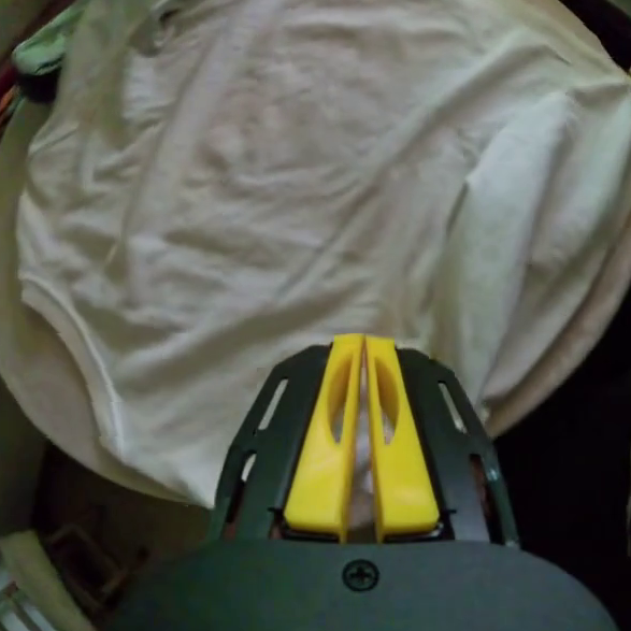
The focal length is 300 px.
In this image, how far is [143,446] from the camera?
0.657 ft

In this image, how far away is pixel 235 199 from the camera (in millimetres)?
201

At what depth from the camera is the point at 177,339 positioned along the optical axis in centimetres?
20.3

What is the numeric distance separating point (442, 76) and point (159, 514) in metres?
1.542

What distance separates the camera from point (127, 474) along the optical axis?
7.96 inches

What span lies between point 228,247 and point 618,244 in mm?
303

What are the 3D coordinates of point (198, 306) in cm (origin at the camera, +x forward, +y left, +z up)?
(20.2, 8.0, 0.7)

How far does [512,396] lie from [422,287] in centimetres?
9.7

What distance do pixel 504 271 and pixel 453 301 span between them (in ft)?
0.128

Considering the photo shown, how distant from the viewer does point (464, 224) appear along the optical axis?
0.572 feet

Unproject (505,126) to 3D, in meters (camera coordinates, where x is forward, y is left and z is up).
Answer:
(0.177, -0.139, 0.151)

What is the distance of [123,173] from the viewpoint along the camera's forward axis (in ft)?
0.726

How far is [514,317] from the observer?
166mm

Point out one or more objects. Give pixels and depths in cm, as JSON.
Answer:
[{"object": "beige shirt", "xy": [317, 172], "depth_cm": 19.8}, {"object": "round tabletop", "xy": [586, 323], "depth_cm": 15.8}]

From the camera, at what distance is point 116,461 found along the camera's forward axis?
0.667ft
